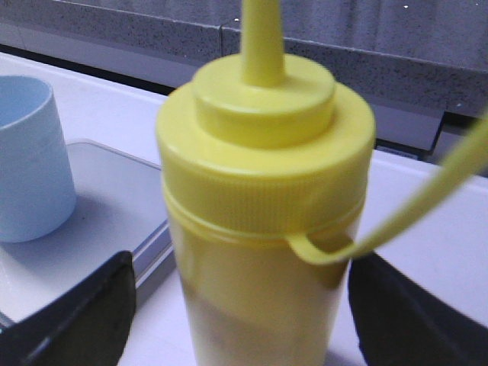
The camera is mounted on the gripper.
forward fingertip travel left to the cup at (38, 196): 101 millimeters.
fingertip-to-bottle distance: 49 millimeters.
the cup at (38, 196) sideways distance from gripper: Left by 121 millimeters.
